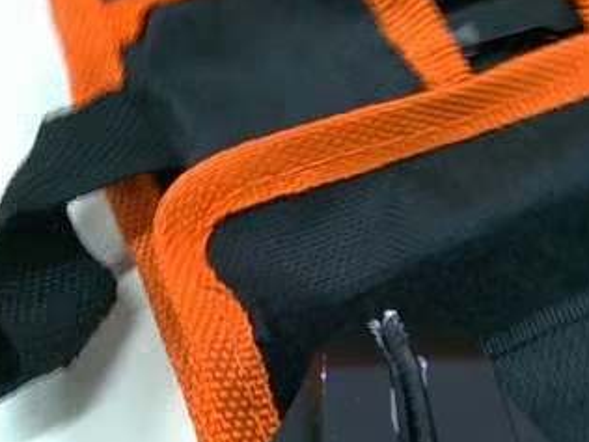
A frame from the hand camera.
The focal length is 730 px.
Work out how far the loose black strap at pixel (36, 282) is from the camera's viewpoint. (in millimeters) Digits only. 117
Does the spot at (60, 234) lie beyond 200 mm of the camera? No.
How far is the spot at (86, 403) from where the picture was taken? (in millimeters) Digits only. 115
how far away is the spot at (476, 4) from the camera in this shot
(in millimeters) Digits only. 143
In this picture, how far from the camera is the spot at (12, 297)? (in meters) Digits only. 0.116
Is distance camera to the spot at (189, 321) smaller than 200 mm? Yes.
